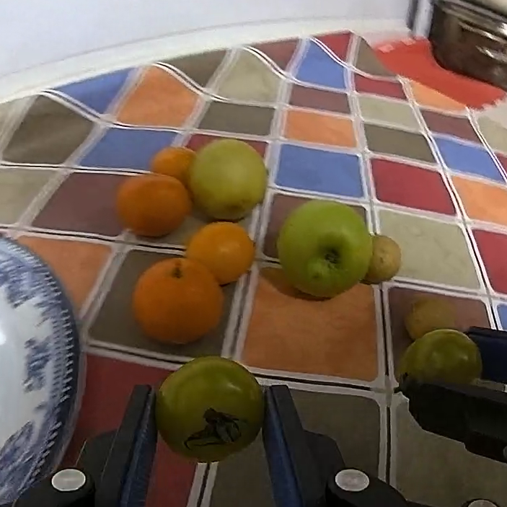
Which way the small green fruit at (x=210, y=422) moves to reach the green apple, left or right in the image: right.
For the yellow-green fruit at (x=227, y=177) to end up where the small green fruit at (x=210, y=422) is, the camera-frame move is 1.1 centimetres left, 9.8 centimetres down and 14.1 centimetres back.
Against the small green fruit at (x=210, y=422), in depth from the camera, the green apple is farther.
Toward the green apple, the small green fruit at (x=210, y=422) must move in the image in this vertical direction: up.
